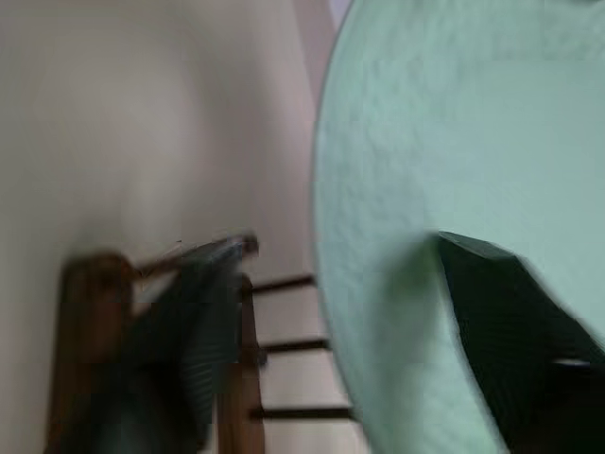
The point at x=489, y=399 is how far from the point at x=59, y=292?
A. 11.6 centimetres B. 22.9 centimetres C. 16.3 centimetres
C. 16.3 centimetres
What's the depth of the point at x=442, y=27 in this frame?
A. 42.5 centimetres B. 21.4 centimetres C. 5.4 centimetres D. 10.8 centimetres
D. 10.8 centimetres
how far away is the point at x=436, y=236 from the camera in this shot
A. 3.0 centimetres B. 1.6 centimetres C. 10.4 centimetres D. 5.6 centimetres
C. 10.4 centimetres
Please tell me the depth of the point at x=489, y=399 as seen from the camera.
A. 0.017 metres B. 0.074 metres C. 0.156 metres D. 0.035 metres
B. 0.074 metres
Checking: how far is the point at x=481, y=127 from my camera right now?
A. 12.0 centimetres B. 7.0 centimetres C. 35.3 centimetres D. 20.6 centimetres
A. 12.0 centimetres
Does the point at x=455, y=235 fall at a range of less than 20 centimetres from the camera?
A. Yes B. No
A. Yes
